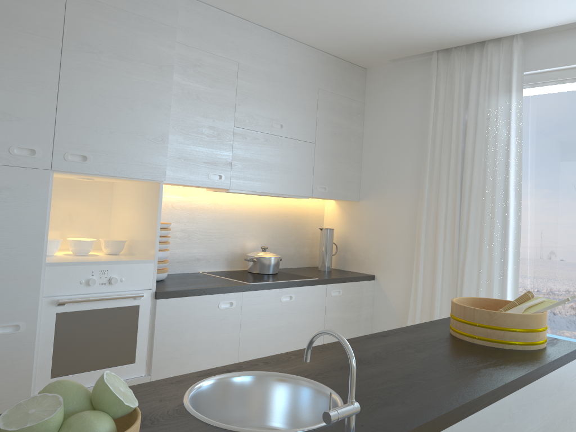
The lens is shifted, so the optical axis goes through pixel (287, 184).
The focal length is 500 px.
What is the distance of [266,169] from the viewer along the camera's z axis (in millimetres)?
3511

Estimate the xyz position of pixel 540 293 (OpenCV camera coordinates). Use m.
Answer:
(1.66, 0.71, 3.27)

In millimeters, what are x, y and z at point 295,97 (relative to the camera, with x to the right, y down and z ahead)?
(57, -653, 3711)

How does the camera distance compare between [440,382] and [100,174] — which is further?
[100,174]

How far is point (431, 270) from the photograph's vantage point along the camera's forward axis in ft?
12.0

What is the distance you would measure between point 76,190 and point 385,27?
2.24 m

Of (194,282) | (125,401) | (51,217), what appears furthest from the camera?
(194,282)

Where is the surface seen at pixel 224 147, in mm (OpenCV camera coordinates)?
(-416, -241, 3246)

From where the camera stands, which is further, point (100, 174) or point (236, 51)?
point (236, 51)

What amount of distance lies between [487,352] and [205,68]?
226 cm

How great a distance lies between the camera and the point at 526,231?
11.0 ft

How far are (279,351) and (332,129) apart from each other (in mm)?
1750

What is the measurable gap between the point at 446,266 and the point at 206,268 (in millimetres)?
1726

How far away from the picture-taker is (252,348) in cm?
316

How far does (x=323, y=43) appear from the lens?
373 centimetres

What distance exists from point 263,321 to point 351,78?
2.13m

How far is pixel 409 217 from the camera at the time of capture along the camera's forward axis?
3900 mm

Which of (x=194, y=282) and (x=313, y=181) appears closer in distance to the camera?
(x=194, y=282)

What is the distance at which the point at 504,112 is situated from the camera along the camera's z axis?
3.40 metres

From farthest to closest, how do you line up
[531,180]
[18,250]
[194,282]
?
[531,180] > [194,282] > [18,250]

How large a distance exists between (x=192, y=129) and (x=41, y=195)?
1.04 metres

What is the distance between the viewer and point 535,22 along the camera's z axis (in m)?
3.11

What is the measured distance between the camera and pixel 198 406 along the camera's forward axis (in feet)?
4.29
